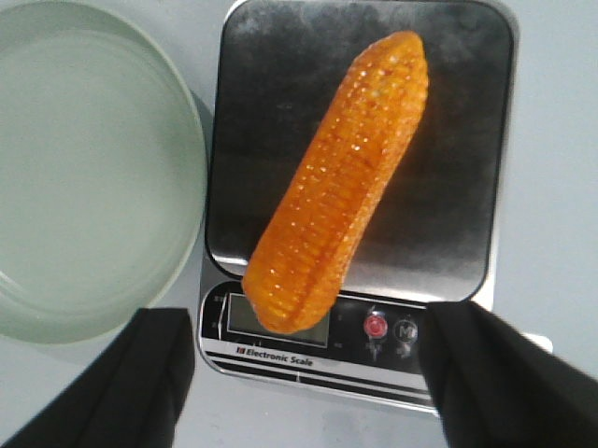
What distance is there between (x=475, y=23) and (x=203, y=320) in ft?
0.65

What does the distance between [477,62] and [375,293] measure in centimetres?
11.6

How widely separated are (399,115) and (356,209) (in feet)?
0.13

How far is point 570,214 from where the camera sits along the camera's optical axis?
0.780 ft

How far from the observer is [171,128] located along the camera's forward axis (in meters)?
0.26

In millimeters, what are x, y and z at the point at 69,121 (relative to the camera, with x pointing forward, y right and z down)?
(280, -137, -55)

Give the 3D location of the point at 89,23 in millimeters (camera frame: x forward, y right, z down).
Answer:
(262, -117, -107)

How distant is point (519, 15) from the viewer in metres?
0.24

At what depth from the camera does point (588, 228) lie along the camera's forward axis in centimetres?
23.6

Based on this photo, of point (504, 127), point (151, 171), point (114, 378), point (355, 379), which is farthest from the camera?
point (151, 171)

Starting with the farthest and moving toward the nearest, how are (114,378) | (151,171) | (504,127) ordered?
(151,171)
(504,127)
(114,378)

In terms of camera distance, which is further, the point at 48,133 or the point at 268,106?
the point at 48,133

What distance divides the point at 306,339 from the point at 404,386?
2.12 inches

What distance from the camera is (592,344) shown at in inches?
9.36

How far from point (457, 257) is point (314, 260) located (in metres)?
0.07

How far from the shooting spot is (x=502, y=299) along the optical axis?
0.804ft

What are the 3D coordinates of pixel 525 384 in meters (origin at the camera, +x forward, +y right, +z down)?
(0.082, 0.041, 0.030)

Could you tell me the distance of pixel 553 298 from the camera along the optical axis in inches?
9.46

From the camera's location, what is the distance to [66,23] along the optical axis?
0.27m

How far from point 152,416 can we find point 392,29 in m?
0.19

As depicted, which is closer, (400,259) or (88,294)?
(400,259)

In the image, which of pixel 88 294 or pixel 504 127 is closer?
pixel 504 127

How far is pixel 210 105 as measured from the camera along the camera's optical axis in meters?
0.27
